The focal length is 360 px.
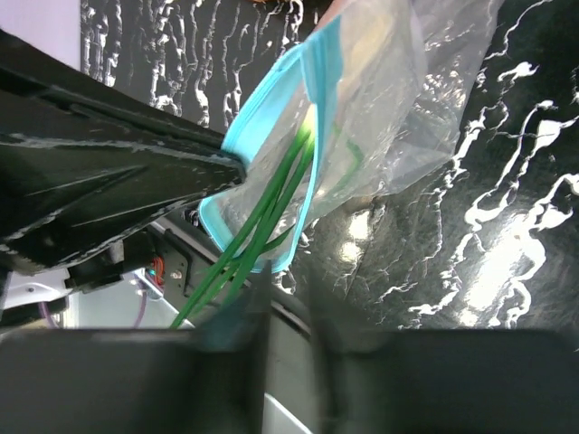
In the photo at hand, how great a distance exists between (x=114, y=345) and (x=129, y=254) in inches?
21.23

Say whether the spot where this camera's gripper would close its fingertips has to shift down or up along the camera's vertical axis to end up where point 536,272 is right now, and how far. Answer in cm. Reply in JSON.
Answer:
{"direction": "down", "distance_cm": 2.1}

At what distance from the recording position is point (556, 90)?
242 millimetres

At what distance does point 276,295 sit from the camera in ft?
1.45

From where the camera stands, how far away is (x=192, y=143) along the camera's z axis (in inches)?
4.76

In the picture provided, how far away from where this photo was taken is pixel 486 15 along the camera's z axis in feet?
0.84

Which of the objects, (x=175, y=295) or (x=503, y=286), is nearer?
(x=503, y=286)

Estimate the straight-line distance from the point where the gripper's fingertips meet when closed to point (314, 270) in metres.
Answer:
0.25

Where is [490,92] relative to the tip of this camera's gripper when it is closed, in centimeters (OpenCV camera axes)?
(15.1, -11.6, 11.6)

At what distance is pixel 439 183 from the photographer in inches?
11.84

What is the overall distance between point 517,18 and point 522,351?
29.8cm

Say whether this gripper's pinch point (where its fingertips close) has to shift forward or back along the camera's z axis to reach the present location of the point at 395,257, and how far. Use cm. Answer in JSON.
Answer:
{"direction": "forward", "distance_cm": 18.9}

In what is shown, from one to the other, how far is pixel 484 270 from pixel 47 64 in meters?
0.31

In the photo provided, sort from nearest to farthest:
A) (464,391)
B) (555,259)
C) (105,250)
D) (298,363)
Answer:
(464,391) → (555,259) → (298,363) → (105,250)

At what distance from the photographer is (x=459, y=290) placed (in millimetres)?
310

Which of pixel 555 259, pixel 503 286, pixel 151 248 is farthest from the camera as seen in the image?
pixel 151 248

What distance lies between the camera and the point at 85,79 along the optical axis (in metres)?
0.11

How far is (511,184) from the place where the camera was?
0.27 m

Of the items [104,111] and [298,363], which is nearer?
[104,111]

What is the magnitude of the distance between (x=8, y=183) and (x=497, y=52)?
30.2 centimetres

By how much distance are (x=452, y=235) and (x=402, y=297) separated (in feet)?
0.26

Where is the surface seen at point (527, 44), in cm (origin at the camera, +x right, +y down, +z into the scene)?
(16.5, -12.4, 24.6)

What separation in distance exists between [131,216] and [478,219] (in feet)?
0.86

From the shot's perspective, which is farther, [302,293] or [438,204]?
[302,293]

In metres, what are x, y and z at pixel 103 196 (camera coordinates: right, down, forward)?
(-0.065, -0.008, 0.121)

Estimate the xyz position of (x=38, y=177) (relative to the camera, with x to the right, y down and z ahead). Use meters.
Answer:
(-0.078, -0.013, 0.107)

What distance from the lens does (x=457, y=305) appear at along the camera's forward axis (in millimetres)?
313
